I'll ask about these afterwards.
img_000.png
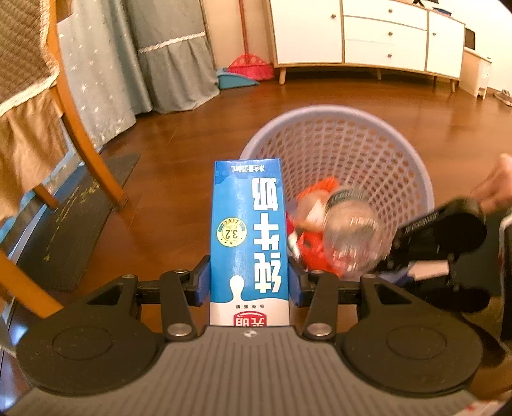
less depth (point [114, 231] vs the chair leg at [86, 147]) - the chair leg at [86, 147]
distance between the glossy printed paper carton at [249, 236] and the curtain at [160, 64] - 45.4 inches
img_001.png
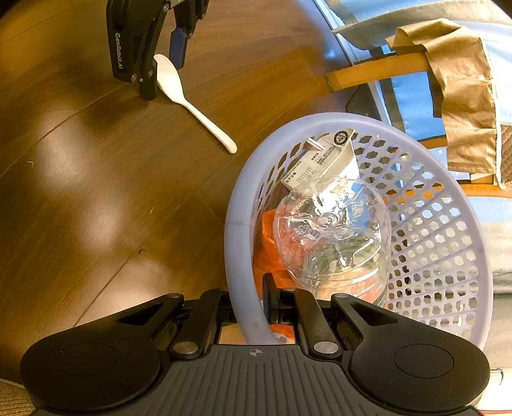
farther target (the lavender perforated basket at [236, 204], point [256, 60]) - point [256, 60]
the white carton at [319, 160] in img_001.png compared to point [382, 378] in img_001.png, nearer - point [382, 378] in img_001.png
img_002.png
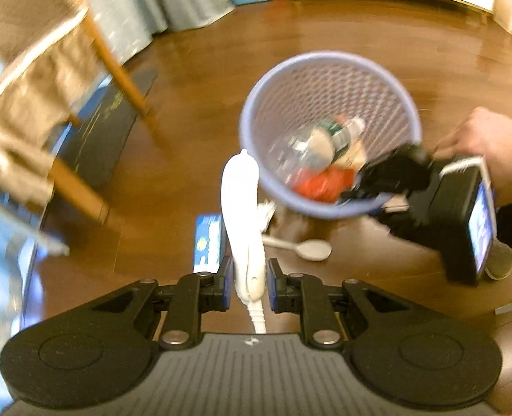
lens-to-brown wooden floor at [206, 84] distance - 29.8 inches
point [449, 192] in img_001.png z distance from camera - 5.8 inches
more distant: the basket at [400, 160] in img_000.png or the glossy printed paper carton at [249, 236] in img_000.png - the basket
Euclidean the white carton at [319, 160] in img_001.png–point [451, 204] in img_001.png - 4.8 inches
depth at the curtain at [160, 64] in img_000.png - 37.5 inches
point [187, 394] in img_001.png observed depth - 1.6 inches
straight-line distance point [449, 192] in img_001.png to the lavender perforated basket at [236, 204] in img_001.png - 6.7 inches
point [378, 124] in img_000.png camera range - 10.8 inches
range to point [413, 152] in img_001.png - 6.0 inches
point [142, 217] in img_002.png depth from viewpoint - 22.1 inches
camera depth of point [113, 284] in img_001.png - 7.3 inches
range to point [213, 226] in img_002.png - 18.5 inches
